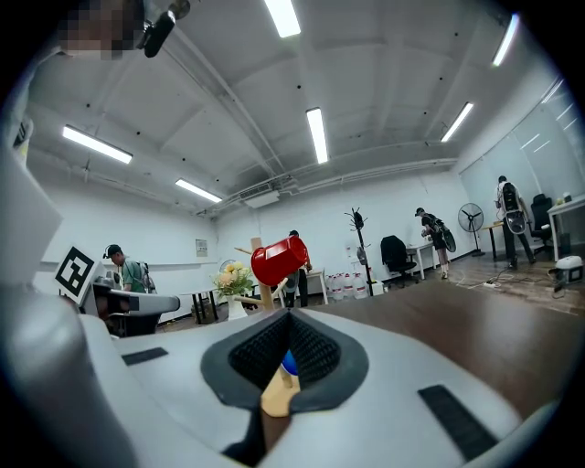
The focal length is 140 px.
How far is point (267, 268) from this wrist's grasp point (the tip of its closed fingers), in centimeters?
11.2

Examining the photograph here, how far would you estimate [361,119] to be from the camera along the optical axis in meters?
2.28

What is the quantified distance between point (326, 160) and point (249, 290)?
268.0cm

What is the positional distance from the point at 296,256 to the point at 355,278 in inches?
110.28

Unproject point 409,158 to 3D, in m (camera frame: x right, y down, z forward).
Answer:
(3.231, -2.220, 2.782)

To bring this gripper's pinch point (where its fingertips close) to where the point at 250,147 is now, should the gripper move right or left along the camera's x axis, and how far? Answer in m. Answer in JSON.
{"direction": "left", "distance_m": 0.799}

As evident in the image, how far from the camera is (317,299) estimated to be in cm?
309.3

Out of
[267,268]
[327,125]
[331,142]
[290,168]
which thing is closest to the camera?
[267,268]

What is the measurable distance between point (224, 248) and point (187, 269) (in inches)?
53.34

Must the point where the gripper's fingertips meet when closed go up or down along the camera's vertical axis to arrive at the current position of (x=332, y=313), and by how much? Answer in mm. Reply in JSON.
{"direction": "down", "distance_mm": 298}

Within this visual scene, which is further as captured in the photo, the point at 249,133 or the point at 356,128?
the point at 356,128

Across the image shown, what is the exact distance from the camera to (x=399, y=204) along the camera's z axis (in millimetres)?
2936

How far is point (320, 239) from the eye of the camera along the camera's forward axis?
3.43 meters

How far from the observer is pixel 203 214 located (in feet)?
12.44

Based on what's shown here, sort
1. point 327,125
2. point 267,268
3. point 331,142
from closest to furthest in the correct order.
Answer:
1. point 267,268
2. point 327,125
3. point 331,142

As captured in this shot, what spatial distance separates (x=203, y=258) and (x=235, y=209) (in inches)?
72.88

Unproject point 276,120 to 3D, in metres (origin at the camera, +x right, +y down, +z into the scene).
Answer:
(-0.298, -2.222, 2.092)

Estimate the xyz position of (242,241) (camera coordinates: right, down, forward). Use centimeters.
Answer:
(-153.0, 8.1, 409.4)

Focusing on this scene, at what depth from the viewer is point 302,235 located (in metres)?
3.59

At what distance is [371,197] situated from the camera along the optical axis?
3.18 metres

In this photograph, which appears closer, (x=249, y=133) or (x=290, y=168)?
(x=249, y=133)

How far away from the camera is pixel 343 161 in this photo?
10.869 feet

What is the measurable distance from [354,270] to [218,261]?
407.8cm

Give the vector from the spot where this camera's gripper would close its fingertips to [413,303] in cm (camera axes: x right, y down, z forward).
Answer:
(50.9, 21.2, 32.5)

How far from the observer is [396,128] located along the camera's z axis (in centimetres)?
241.6

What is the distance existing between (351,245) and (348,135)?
2690 mm

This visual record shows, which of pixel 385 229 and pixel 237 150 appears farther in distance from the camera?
pixel 385 229
